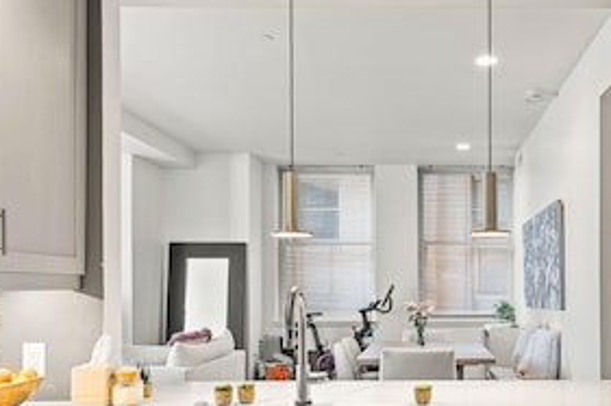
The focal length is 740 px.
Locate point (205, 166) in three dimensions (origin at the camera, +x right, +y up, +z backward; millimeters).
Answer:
(-1096, 394, -8754)

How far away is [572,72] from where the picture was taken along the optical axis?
16.6 feet

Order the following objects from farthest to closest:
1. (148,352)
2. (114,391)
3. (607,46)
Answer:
(148,352)
(607,46)
(114,391)

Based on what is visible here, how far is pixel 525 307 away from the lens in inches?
292

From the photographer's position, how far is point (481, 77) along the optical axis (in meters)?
5.27

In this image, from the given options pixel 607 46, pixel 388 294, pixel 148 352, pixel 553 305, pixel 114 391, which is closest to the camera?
pixel 114 391

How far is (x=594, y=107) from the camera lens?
14.7 feet

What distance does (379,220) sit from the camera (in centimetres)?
880

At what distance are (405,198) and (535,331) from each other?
9.70 feet

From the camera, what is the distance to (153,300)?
838 cm

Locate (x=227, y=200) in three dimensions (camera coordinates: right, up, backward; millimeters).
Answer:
(-854, 4, -8680)

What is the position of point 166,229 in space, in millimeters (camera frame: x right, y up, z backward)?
(-1549, -322, -8786)

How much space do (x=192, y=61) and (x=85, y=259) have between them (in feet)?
9.43

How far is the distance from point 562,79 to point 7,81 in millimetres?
4050

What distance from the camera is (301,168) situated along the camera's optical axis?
9.15 metres

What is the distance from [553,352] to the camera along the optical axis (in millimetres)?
5457

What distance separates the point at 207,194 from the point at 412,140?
2543 millimetres

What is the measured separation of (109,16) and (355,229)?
6407mm

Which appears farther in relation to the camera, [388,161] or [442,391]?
[388,161]

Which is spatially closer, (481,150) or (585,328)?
(585,328)

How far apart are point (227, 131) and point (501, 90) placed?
115 inches

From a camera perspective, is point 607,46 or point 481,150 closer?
point 607,46

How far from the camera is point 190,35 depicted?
4725 mm
